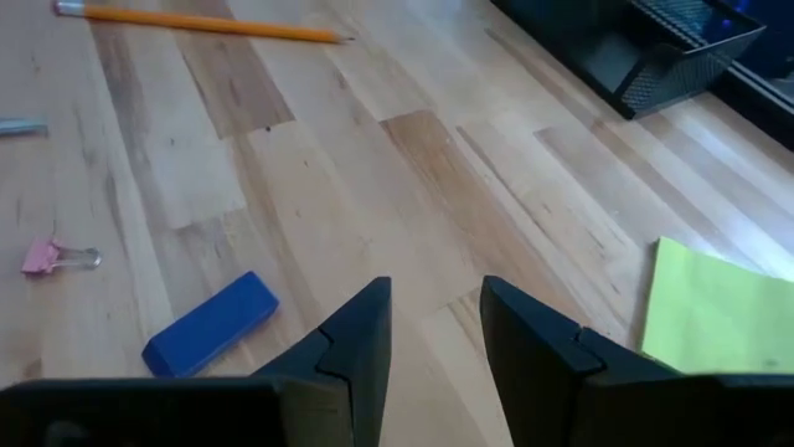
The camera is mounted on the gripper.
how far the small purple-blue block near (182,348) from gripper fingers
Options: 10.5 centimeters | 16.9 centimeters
10.5 centimeters
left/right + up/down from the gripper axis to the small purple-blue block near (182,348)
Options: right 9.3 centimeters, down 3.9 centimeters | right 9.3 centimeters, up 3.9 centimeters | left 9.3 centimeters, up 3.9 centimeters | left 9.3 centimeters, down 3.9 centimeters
left 9.3 centimeters, down 3.9 centimeters
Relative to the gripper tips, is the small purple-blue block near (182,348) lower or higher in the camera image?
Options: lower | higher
lower
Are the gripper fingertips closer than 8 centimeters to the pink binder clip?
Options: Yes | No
No
